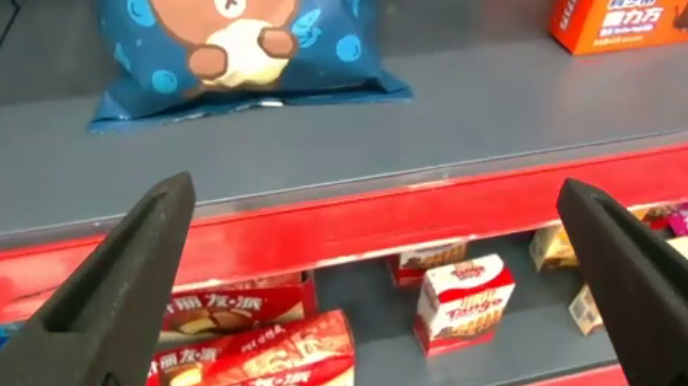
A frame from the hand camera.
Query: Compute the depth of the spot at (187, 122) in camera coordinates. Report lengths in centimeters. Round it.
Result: Roughly 32cm.
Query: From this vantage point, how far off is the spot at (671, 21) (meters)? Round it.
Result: Roughly 0.37m.
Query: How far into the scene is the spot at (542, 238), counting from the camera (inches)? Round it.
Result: Roughly 29in.
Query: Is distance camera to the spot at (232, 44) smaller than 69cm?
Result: Yes.
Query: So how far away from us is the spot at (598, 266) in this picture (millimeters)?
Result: Roughly 103mm.
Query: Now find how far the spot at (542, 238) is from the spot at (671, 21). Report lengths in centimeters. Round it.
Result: Roughly 41cm.
